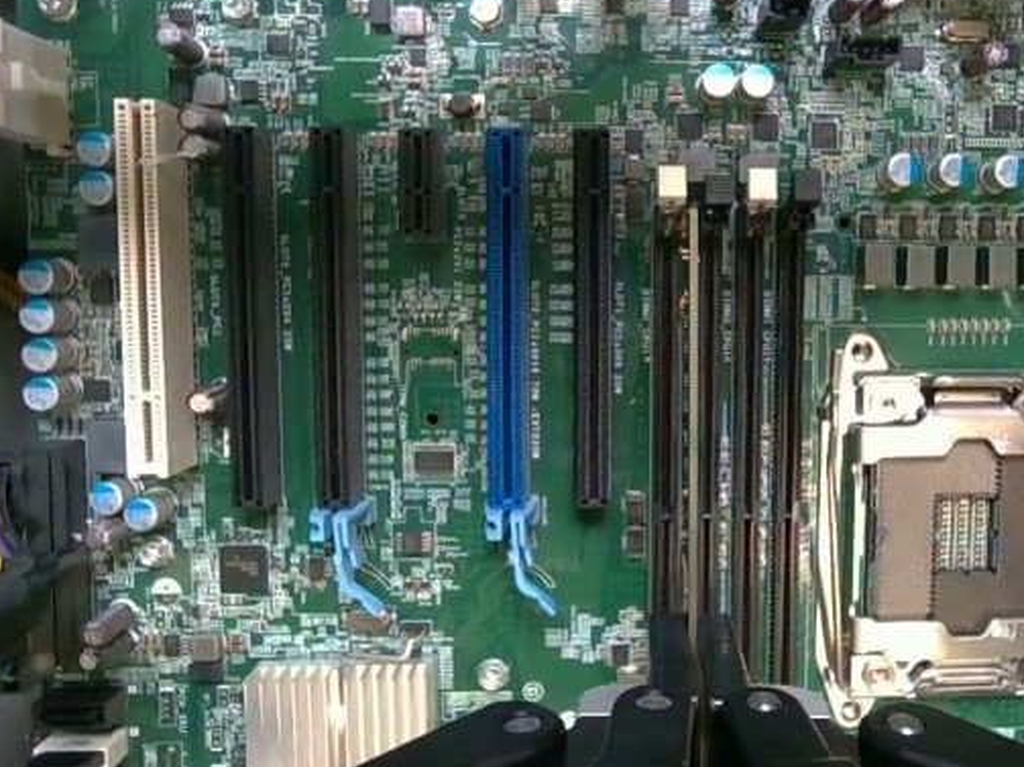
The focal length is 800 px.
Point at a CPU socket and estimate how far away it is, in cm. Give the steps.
Position in the image: (961, 540)
Endpoints: (962, 377), (962, 694)
Size in pixels = 694 − 377 = 317 px
Real size ≈ 8.3 cm
Depth = focal length × real size ÷ size in pixels = 800 × 8.3 ÷ 317 = 20.9 cm
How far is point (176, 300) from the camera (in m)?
0.187
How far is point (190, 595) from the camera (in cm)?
20.0
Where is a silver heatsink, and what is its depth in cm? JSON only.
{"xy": [318, 719], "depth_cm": 19.7}
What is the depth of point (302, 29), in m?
0.192
